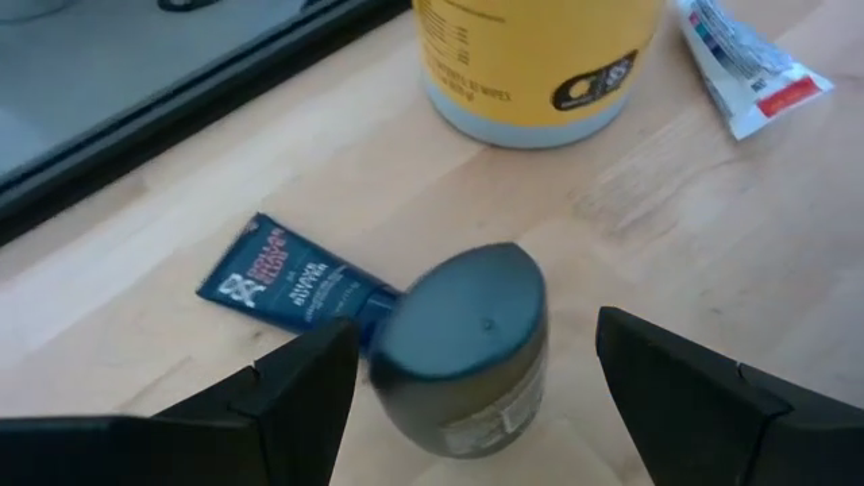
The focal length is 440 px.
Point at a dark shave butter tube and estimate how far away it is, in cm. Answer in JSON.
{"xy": [280, 278], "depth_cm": 17.3}
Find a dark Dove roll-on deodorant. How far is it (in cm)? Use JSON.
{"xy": [456, 355], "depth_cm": 9.6}
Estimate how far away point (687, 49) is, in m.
0.229
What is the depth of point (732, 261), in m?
0.174
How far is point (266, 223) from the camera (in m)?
0.196
